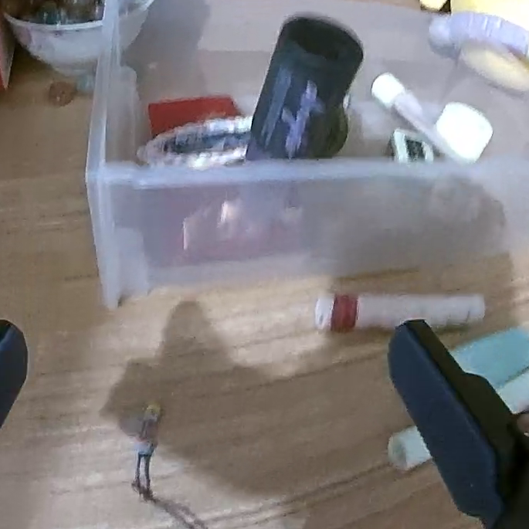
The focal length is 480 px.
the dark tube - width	2.5 cm
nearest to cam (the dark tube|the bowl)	The dark tube
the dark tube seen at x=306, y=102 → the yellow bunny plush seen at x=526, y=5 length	30.5 cm
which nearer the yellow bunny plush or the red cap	The red cap
